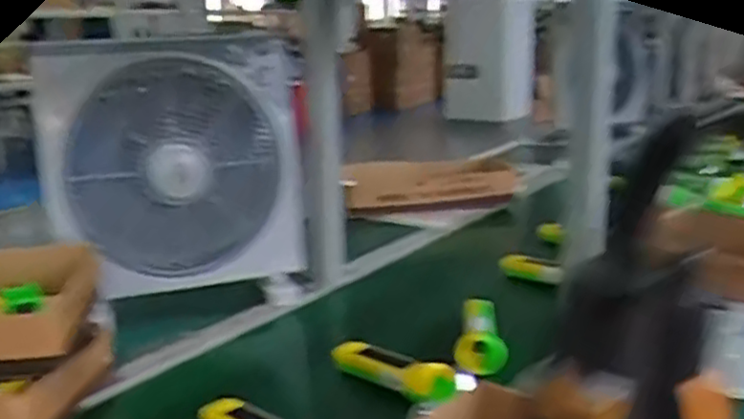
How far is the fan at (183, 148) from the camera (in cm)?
109.1
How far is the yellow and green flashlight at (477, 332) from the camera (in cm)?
98.8
